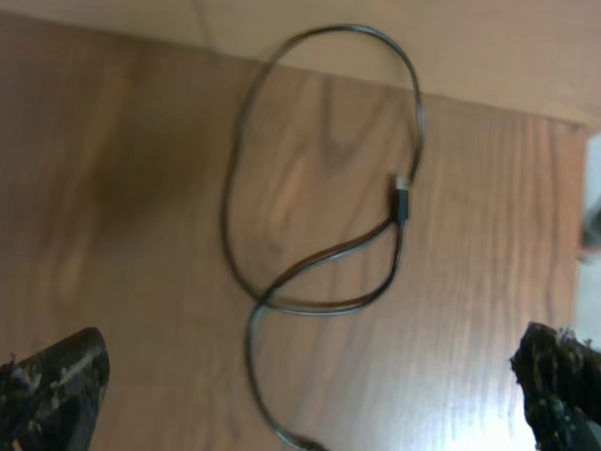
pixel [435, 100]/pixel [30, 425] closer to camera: pixel [30, 425]
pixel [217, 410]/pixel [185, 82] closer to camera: pixel [217, 410]
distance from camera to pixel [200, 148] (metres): 0.404
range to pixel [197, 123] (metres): 0.409
